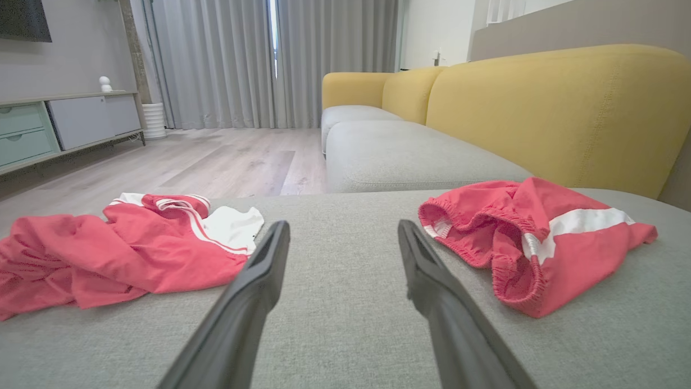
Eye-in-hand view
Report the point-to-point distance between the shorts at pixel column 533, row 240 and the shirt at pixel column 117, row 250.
37.2cm.
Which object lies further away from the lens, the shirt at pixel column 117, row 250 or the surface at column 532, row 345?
The shirt at pixel column 117, row 250.
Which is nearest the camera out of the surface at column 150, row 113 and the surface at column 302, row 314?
The surface at column 302, row 314.
